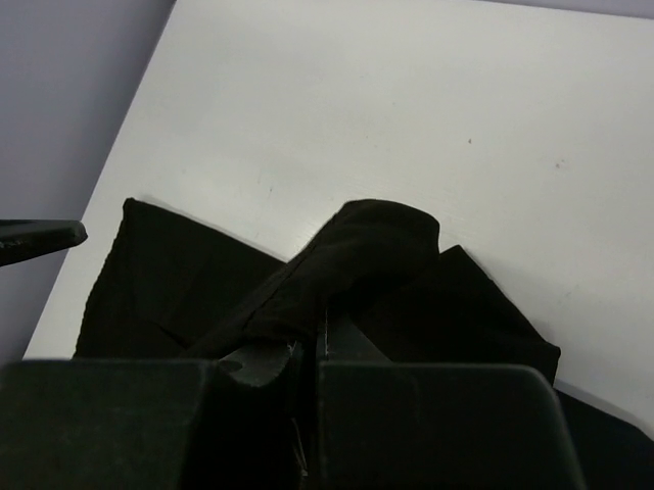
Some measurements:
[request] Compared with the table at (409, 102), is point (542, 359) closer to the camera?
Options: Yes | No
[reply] Yes
